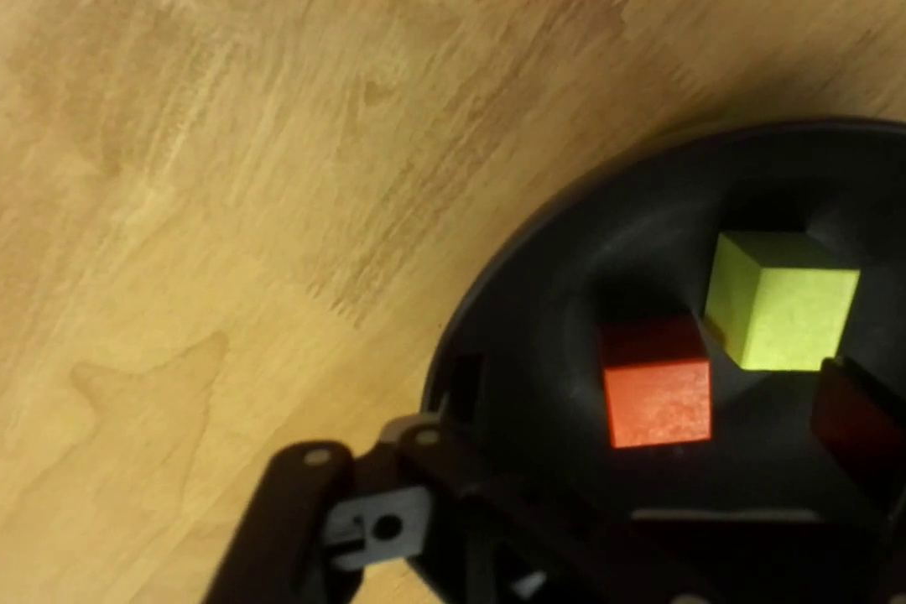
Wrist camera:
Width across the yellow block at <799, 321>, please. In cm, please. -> 4.0 cm
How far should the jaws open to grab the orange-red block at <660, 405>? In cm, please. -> 3.2 cm
